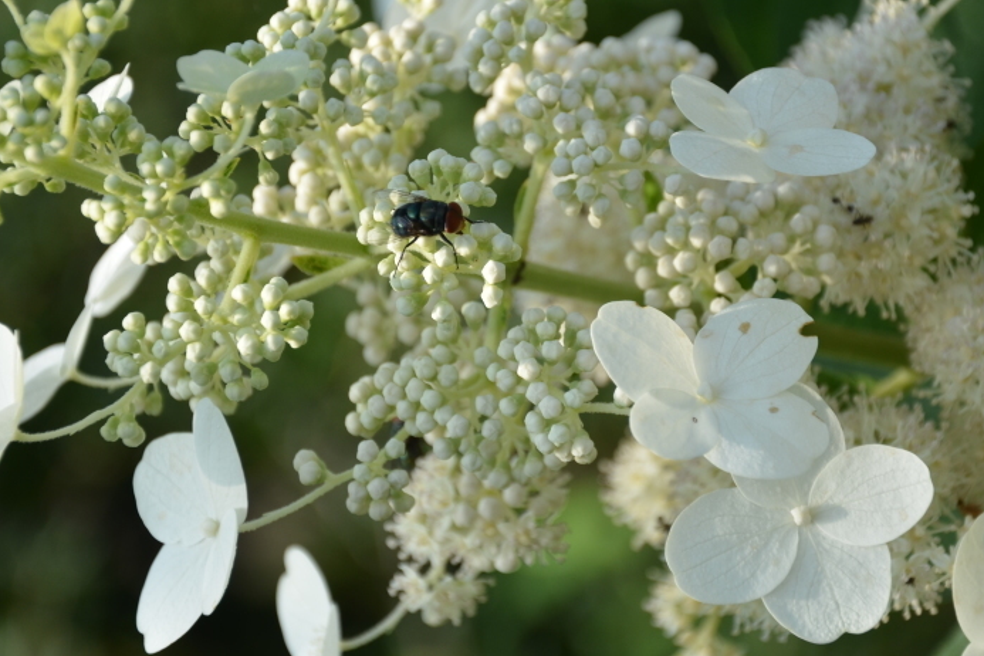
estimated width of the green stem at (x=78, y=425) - 0.1 centimeters
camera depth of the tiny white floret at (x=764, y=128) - 18.8 centimeters
